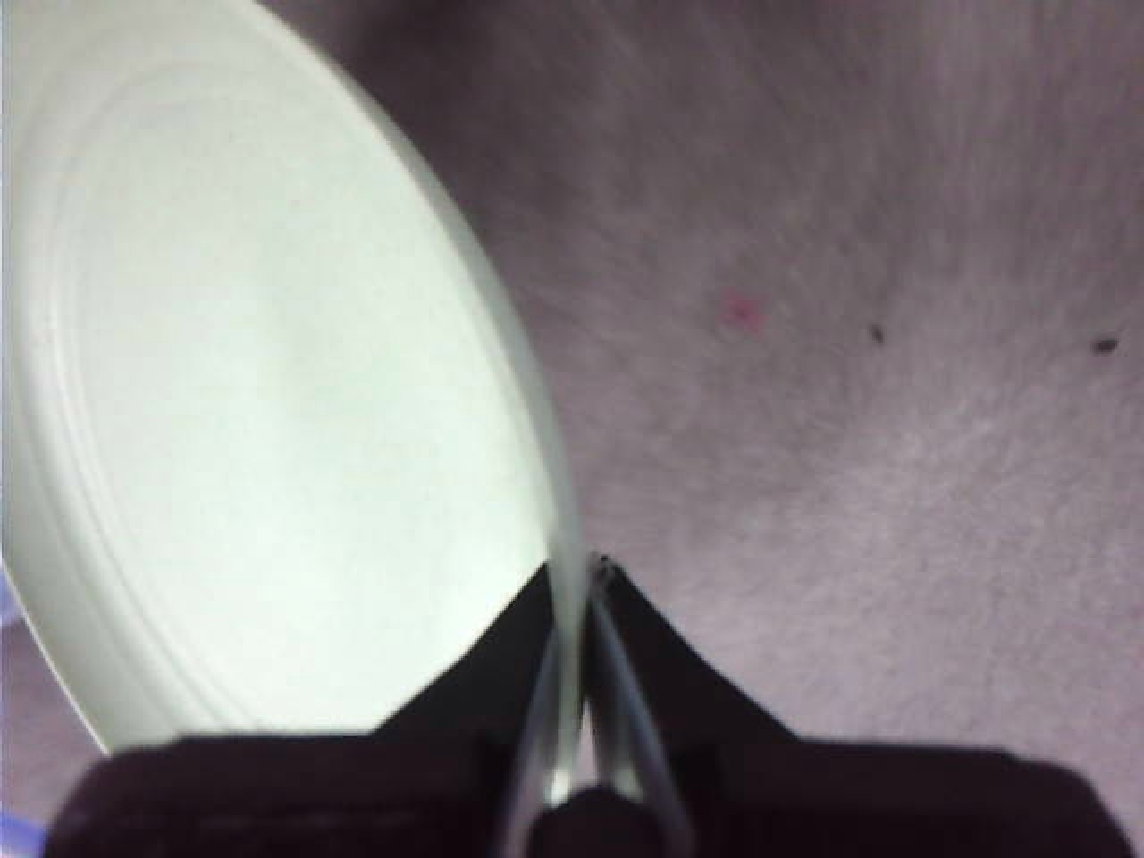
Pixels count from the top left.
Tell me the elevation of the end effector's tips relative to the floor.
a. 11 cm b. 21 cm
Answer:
a
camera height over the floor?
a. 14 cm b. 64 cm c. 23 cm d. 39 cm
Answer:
c
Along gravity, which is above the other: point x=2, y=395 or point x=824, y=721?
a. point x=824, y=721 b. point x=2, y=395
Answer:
b
